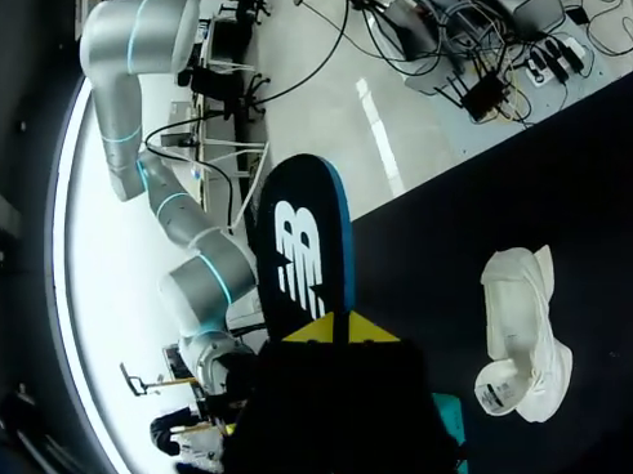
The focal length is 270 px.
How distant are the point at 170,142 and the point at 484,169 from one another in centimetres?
316.4

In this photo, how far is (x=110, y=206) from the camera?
2.429 m

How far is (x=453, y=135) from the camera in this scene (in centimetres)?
100.4

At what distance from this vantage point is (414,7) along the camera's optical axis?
32.82 inches

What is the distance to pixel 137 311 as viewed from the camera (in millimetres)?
2350

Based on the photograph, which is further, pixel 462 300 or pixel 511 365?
pixel 462 300

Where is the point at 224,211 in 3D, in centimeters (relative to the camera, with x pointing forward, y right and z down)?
(319.3, -112.4, -29.4)

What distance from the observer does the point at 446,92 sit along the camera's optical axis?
934 mm

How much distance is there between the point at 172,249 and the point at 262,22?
10.737 feet

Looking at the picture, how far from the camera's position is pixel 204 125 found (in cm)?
278.9

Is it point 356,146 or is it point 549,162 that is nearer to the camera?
point 549,162

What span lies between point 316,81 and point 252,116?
148.3 cm

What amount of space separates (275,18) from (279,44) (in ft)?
1.870

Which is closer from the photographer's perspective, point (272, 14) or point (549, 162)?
point (549, 162)

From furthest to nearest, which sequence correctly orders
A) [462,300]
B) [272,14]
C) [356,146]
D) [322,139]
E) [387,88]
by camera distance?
[272,14] > [322,139] > [356,146] > [387,88] > [462,300]

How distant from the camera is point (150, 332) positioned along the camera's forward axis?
2.363 metres

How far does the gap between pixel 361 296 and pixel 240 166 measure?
323.1cm

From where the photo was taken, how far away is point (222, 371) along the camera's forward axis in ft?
0.944

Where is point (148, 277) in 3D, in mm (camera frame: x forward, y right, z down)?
(2512, -1813, 465)

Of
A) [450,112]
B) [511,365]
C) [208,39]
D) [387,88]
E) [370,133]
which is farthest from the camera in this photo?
[208,39]

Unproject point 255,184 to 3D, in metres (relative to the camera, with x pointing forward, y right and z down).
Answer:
(3.240, -0.749, -0.631)

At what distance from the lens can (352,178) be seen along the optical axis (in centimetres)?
176.2

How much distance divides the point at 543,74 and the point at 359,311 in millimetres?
1024
